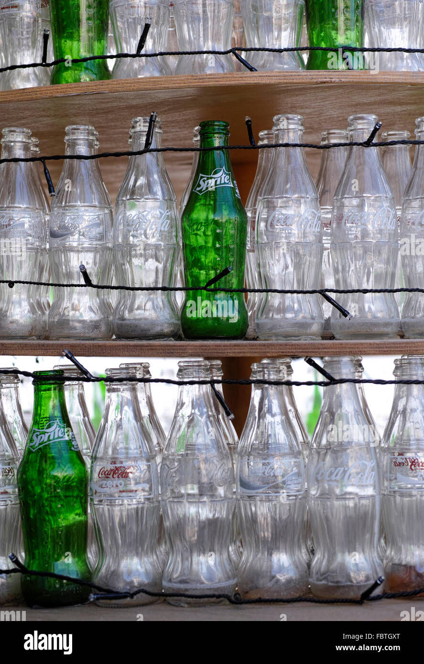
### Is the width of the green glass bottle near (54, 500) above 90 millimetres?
No

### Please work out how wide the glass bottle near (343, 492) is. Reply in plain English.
Width-wise, the glass bottle near (343, 492) comes in at 55 millimetres.

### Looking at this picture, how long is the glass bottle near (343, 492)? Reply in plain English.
The actual length of the glass bottle near (343, 492) is close to 188 millimetres.

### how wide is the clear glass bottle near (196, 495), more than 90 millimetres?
No

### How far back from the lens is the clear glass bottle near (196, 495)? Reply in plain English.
In this image, the depth of the clear glass bottle near (196, 495) is roughly 899 millimetres.

